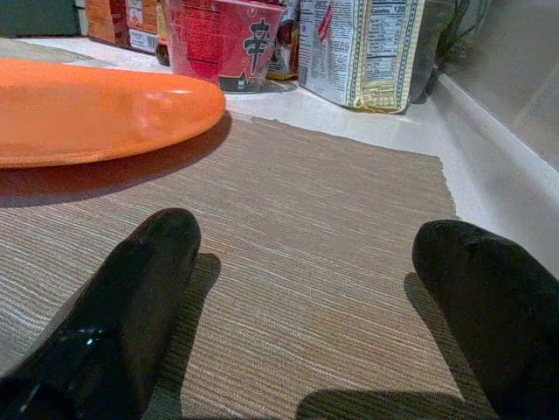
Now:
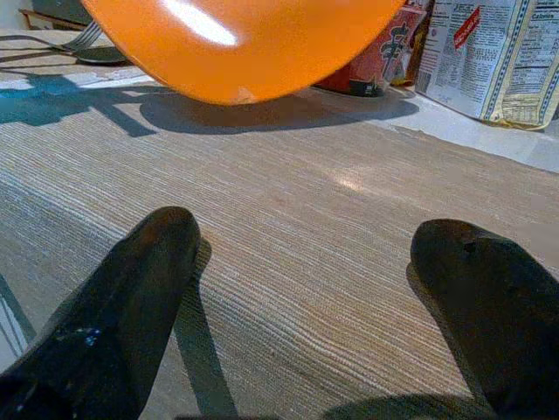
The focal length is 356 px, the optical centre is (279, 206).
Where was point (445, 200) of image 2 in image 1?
[252, 180]
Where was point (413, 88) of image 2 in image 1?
[297, 82]
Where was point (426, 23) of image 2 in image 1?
[297, 20]
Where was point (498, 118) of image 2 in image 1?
[360, 104]
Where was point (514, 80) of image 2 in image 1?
[368, 68]
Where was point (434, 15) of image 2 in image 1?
[302, 12]
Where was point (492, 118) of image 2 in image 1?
[355, 104]
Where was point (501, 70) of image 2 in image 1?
[355, 60]
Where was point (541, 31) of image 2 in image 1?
[381, 24]
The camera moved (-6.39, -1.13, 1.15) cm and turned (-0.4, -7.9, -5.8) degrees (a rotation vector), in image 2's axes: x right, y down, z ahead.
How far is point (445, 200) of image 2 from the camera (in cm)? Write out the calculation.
In image 1: (252, 180)
Lens distortion: small
Corrected for the turn = (252, 180) rotated by (0.4, 7.9, 5.8) degrees = (304, 177)
Shift in x = 304 - 445 = -141 px
Pixels from centre = 304 - 279 = 25 px
Depth = (focal length × move right - pixels from centre × move ahead) / shift = (356 × (-6.39) - 25 × 1.15) / (-141) = (-2274.84 - 28.75) / (-141) = -2303.59 / (-141) = 16.3 cm
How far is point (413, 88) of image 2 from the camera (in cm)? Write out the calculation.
In image 1: (297, 82)
Lens distortion: small
Corrected for the turn = (297, 82) rotated by (0.4, 7.9, 5.8) degrees = (360, 82)
Shift in x = 360 - 413 = -53 px
Pixels from centre = 360 - 279 = 81 px
Depth = (focal length × move right - pixels from centre × move ahead) / shift = (356 × (-6.39) - 81 × 1.15) / (-53) = (-2274.84 - 93.15) / (-53) = -2367.99 / (-53) = 44.7 cm
